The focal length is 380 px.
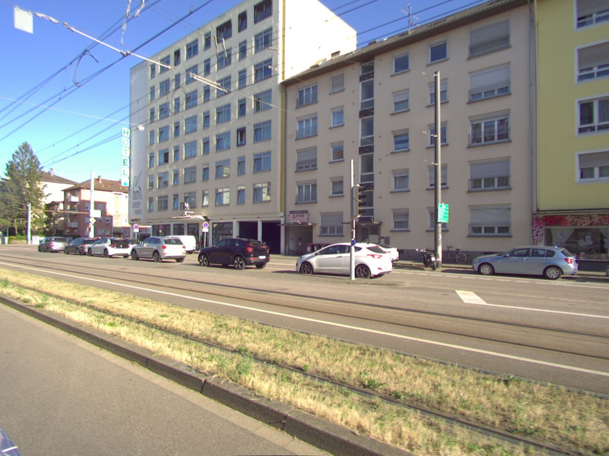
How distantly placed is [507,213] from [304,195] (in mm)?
15512

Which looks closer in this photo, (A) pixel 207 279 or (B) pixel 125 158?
(A) pixel 207 279

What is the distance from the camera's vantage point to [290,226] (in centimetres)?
3221

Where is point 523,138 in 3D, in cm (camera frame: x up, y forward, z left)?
(501, 2274, -1256)

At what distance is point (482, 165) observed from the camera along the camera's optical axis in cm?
2414

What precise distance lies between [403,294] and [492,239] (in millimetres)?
14915

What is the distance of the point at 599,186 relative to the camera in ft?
67.6

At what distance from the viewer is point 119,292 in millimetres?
10487

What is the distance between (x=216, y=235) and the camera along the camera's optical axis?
1567 inches

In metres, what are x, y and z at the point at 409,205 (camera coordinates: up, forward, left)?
(1.51, 26.83, -7.21)

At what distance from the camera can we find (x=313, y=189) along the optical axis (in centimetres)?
3261

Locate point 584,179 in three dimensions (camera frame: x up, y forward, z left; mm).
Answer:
(2489, 21090, -14756)

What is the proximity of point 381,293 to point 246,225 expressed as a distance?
96.3 feet

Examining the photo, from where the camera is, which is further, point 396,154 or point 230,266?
point 396,154

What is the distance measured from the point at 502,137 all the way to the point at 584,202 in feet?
28.2

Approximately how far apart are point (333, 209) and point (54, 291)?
74.8 feet

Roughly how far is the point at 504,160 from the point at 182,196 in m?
32.6

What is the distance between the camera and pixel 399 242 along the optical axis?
27173 mm

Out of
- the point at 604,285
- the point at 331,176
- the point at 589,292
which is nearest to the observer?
the point at 589,292

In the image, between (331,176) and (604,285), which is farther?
(331,176)

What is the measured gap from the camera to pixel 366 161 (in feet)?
99.5

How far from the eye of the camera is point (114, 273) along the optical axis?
16.7m

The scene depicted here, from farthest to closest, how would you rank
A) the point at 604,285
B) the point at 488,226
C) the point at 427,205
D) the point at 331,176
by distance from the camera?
the point at 331,176
the point at 427,205
the point at 488,226
the point at 604,285
